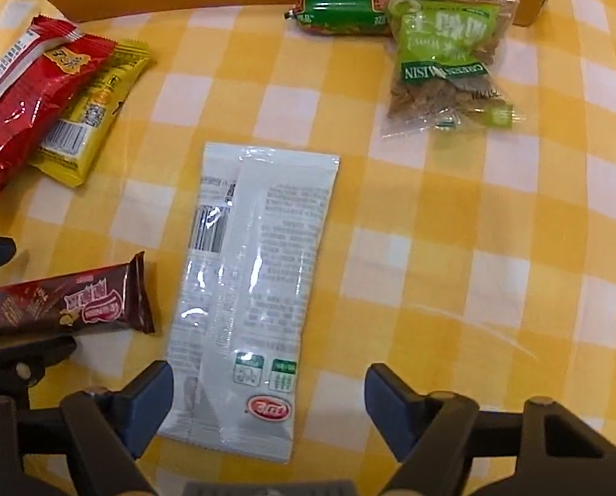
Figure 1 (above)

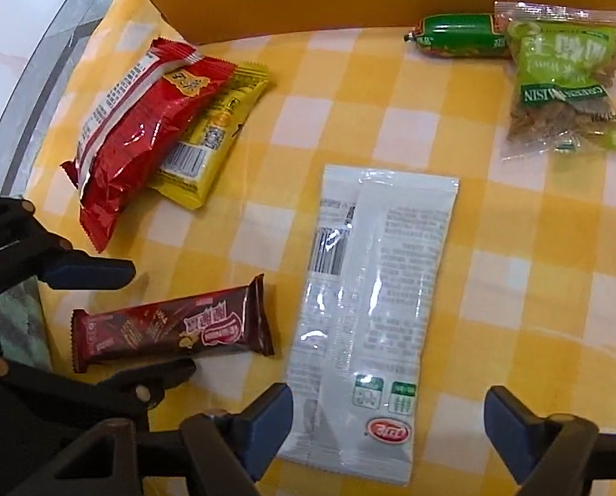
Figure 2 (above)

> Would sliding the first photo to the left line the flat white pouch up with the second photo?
No
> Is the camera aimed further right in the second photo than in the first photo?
No
